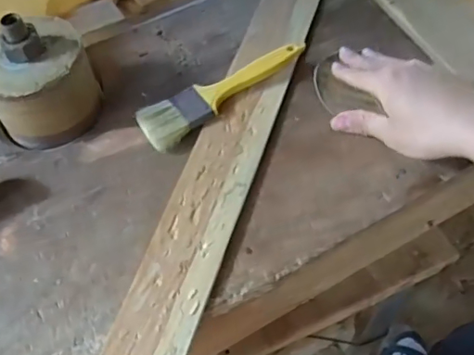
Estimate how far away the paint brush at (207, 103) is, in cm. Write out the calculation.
Edges: (140, 130), (303, 48)
True size across the view ~ 17.8 cm
Size in pixels = sqrt((303 - 140)**2 + (130 - 48)**2) = 182 px
Focal length ~ 520 px
Depth = focal length * true size / size in pixels = 520 * 17.8 / 182 = 50.9 cm
